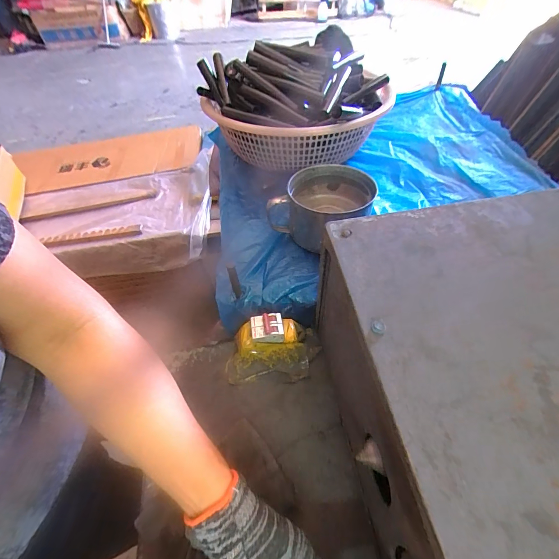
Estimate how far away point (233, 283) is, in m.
0.423
